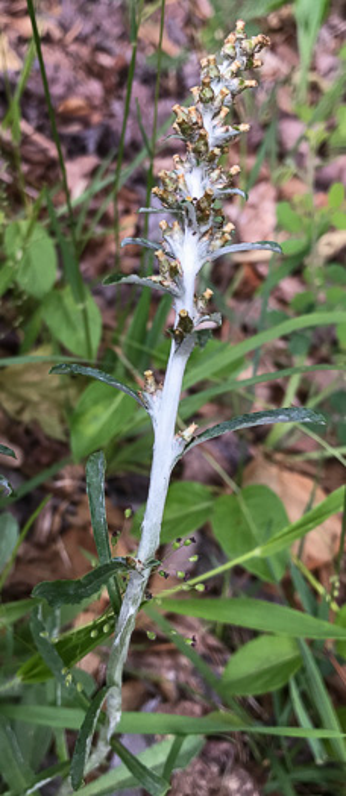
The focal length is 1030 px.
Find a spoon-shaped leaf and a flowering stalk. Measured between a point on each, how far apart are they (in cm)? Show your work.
Spoon-shaped leaf: at (257, 422), depth: about 27.0 cm
Flowering stalk: at (179, 282), depth: about 26.3 cm
Offset in the image plane: about 4.1 cm
Depth offset = 27.0 - 26.3 = 0.7 cm
Distance = sqrt(offset in the image plane^2 + depth offset^2) = sqrt(4.1^2 + 0.7^2) = 4.2 cm
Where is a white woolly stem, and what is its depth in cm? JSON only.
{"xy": [154, 510], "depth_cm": 26.8}
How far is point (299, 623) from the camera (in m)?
0.328
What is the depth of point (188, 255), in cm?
26.3
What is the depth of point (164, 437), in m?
0.266
